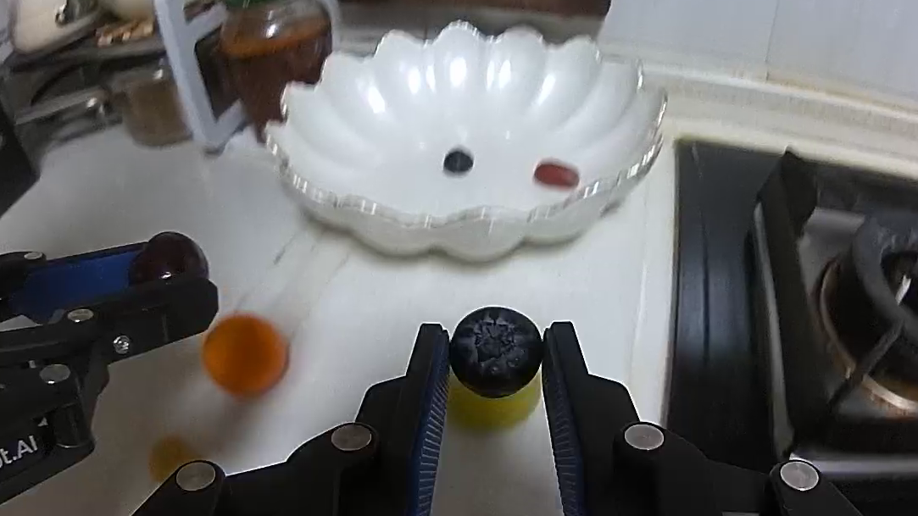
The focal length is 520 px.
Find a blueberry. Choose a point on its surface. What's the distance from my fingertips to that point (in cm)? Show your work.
Where the fingertips would meet: pixel (499, 341), depth ≈ 12.9 cm
Blueberry: pixel (494, 346), depth ≈ 11.7 cm
Forward = object depth - fingertip depth = 11.7 - 12.9 = -1.2 cm
Right of the fingertips ≈ -0.1 cm
Down from the fingertips ≈ -0.2 cm
Total distance = √(forward² + right² + down²) = √((-1.2)² + (-0.1)² + (-0.2)²) = 1.2 cm
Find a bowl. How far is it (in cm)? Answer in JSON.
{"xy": [414, 147], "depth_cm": 41.9}
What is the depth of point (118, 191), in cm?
40.7
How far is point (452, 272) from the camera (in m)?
0.319
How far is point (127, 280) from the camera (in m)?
0.137
